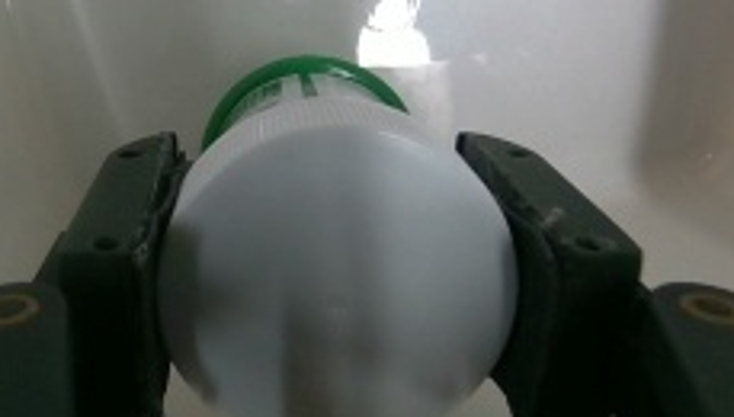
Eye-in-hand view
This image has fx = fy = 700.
**What's the depth to the small white bottle seen at column 338, row 299 in m? Answer "can't see it" if you can't see it.**
about 0.080 metres

**At what distance from the camera does the point at column 549, row 210 appear in m?**
about 0.084 metres

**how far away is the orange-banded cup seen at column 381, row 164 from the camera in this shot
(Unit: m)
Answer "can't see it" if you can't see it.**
can't see it

